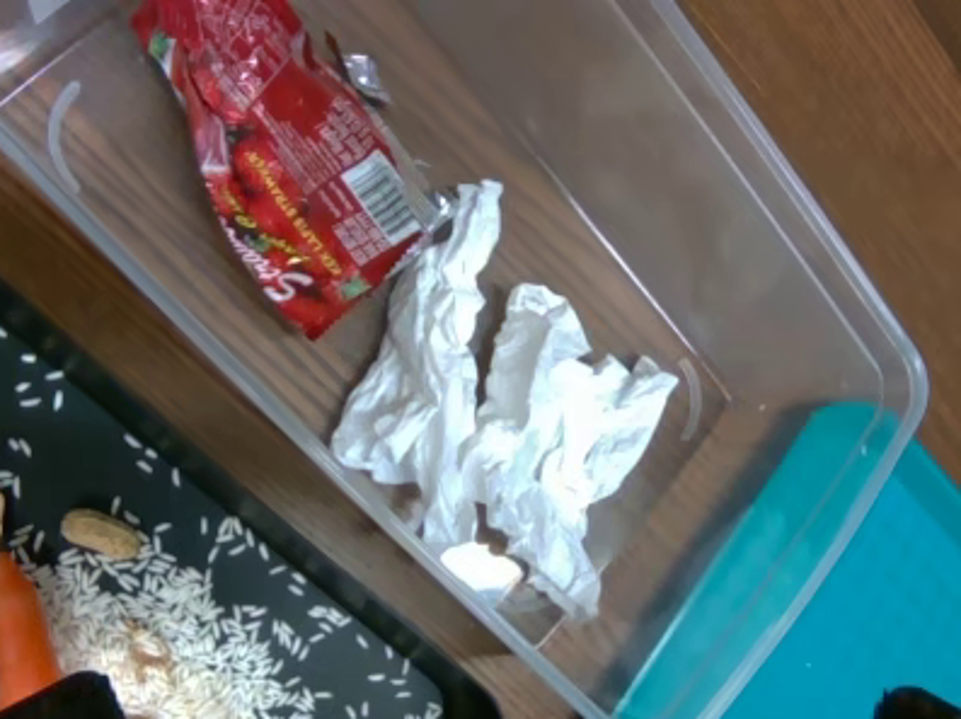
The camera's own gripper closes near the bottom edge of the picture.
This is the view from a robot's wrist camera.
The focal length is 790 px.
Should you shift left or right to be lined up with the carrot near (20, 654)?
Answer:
Easy: left.
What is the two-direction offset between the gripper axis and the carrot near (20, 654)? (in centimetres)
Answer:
You'd move 14.9 cm left and 9.6 cm down.
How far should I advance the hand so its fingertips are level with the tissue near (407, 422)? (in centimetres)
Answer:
The tissue near (407, 422): 19.8 cm.
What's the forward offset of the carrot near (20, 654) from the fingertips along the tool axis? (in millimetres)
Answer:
Still 118 mm.
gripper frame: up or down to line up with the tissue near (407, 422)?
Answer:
You'd move down.
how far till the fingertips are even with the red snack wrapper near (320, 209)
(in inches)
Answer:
It's 8.5 in.
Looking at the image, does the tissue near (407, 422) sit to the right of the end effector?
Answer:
no
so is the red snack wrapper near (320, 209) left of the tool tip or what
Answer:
yes
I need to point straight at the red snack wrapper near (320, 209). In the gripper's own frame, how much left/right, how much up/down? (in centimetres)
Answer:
Shift 6.3 cm left and 2.2 cm up.
